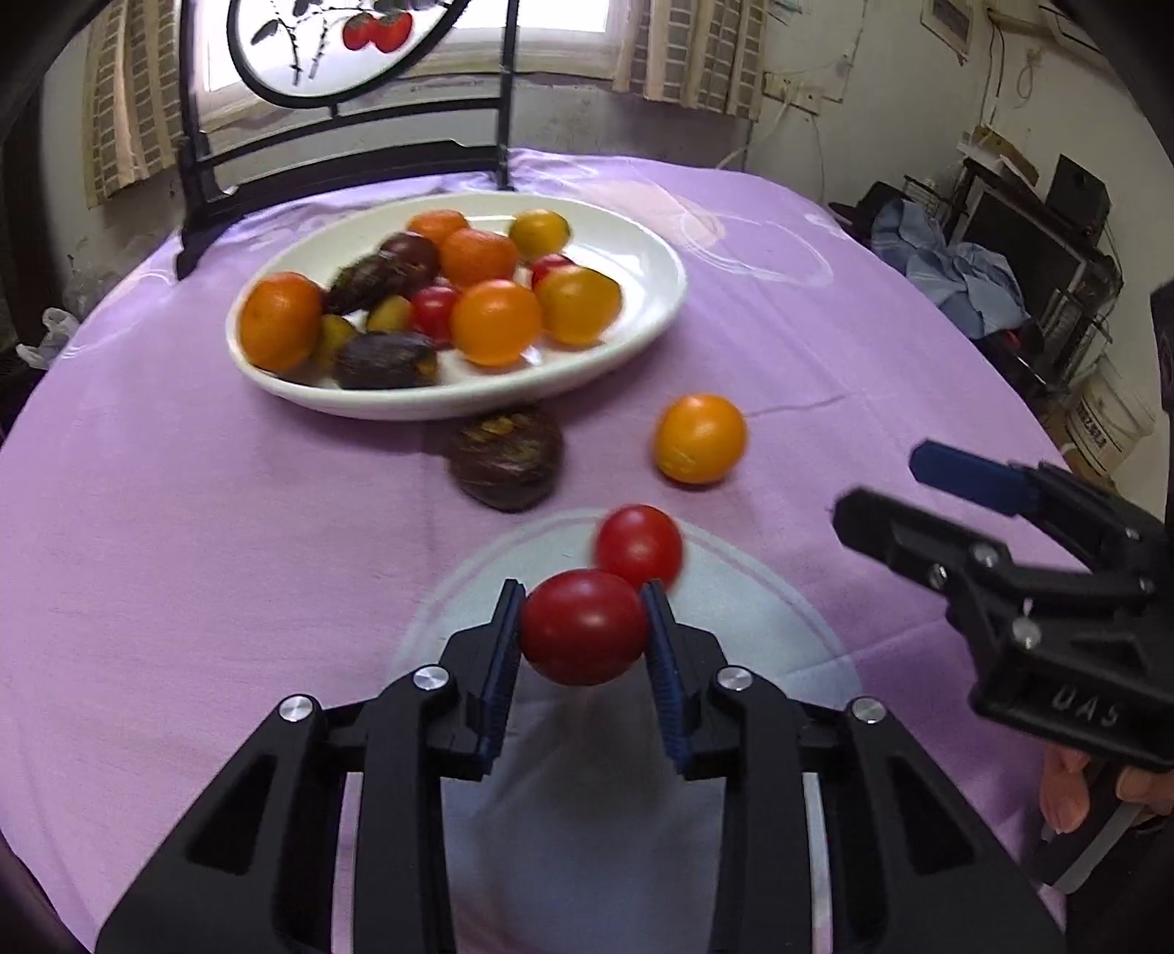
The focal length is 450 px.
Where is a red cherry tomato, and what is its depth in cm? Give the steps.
Position in the image: (585, 624)
Edge pixels: (521, 627), (647, 627)
Apparent span = 647 - 521 = 126 px
True span: about 3.0 cm
Depth = focal length * true span / apparent span = 450 * 3.0 / 126 = 10.7 cm
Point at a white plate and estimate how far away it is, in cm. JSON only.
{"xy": [609, 243], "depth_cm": 27.3}
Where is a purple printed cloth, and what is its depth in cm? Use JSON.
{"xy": [210, 548], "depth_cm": 13.0}
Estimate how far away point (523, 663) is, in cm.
12.6
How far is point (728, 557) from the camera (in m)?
0.156
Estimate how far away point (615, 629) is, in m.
0.099
